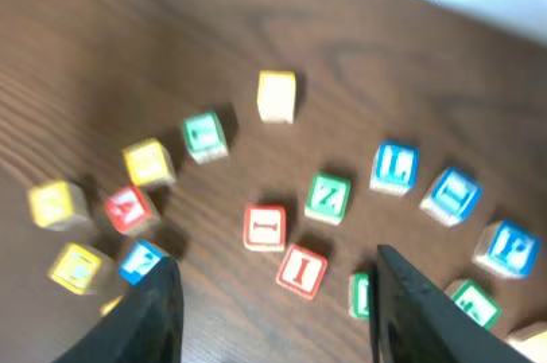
Input: Determine the physical width of the yellow cube at <276, 86>. Use cm. Digits only.
Output: 3.2
Input: Estimate how far from the lens the yellow cube at <276, 86> is. Use cm. Digits only.
Output: 37.7
